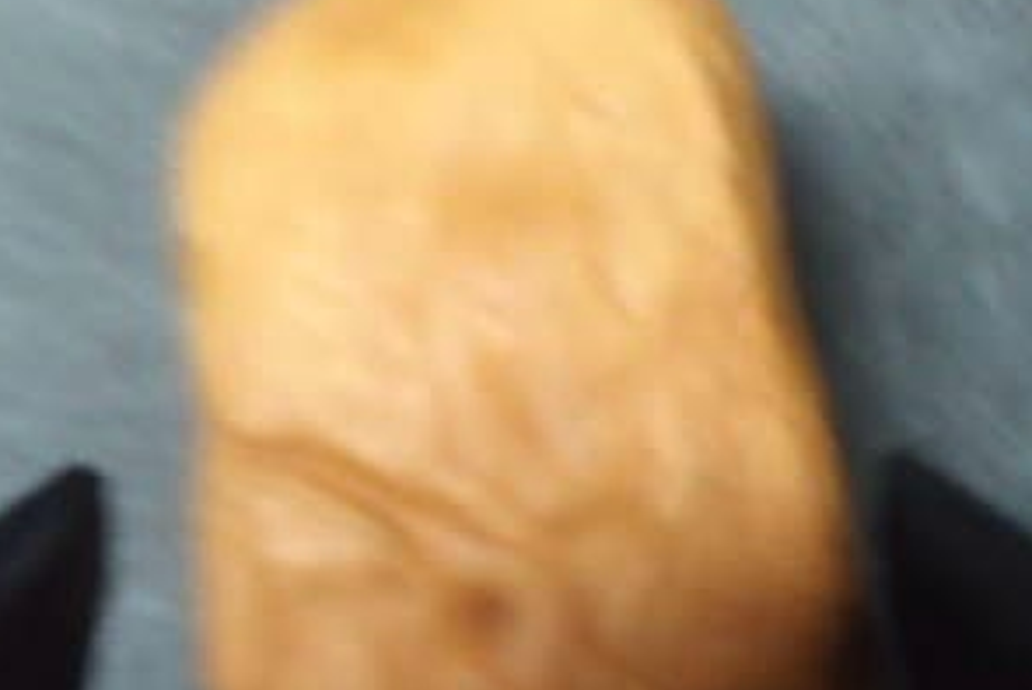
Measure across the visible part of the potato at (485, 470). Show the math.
Real size ≈ 4.4 cm
Edge pixels: (195, 507), (830, 427)
Apparent size = √((830 - 195)² + (507 - 427)²) = 640 px
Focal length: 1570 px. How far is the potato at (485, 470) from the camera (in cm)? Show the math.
Depth = focal length · real size / apparent size = 1570 · 4.4 / 640 = 10.8 cm
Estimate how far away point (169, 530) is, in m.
0.148
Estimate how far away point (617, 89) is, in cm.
10.9
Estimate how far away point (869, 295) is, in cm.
15.4
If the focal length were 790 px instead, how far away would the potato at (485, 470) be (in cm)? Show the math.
Depth = focal length · real size / apparent size = 790 · 4.4 / 640 = 5.4 cm
